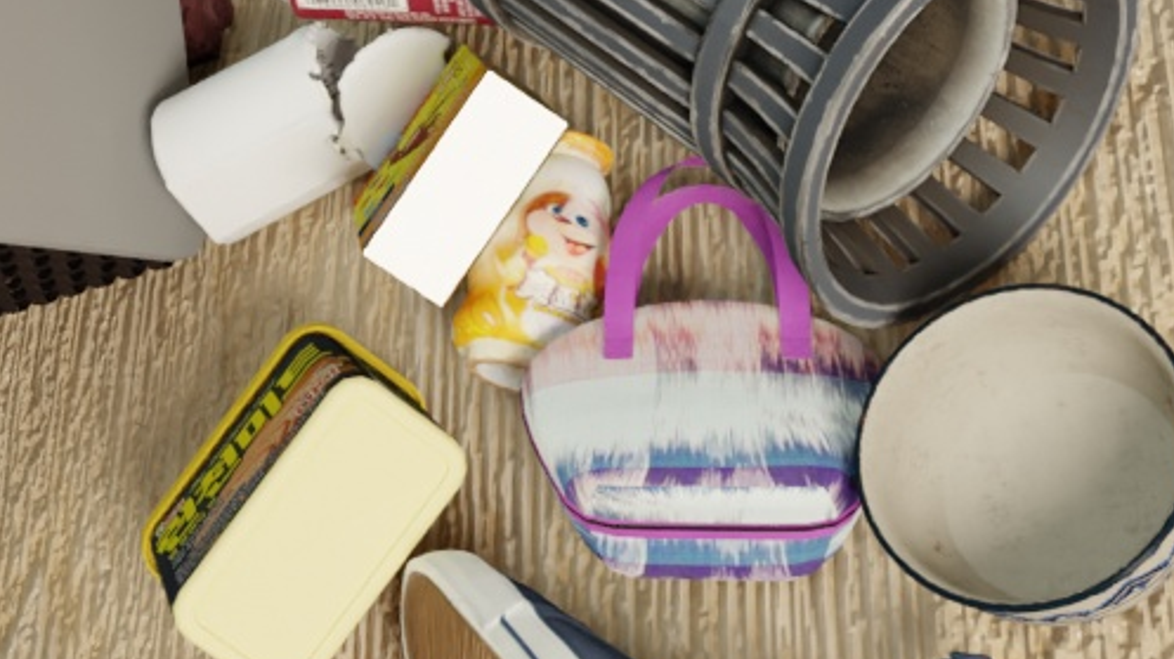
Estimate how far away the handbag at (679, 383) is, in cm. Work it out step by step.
Endpoints: (686, 163), (686, 578)
Real size ≈ 16.1 cm
Size in the image = 578 - 163 = 415 px
Focal length ≈ 2170 px
Distance from the camera = focal length · real size / size in the image = 2170 · 16.1 / 415 = 84.2 cm
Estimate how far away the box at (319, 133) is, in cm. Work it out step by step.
Endpoints: (165, 189), (450, 39)
Real size ≈ 15.0 cm
Size in the image = √((450 - 165)² + (189 - 39)²) = 322 px
Distance from the camera = focal length · real size / size in the image = 2170 · 15.0 / 322 = 101.1 cm
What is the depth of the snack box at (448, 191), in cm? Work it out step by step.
Endpoints: (516, 85), (386, 273)
Real size ≈ 9.7 cm
Size in the image = √((516 - 386)² + (273 - 85)²) = 229 px
Distance from the camera = focal length · real size / size in the image = 2170 · 9.7 / 229 = 91.9 cm
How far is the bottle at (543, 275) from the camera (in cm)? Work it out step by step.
Endpoints: (613, 154), (467, 365)
Real size ≈ 10.8 cm
Size in the image = √((613 - 467)² + (365 - 154)²) = 257 px
Distance from the camera = focal length · real size / size in the image = 2170 · 10.8 / 257 = 91.2 cm
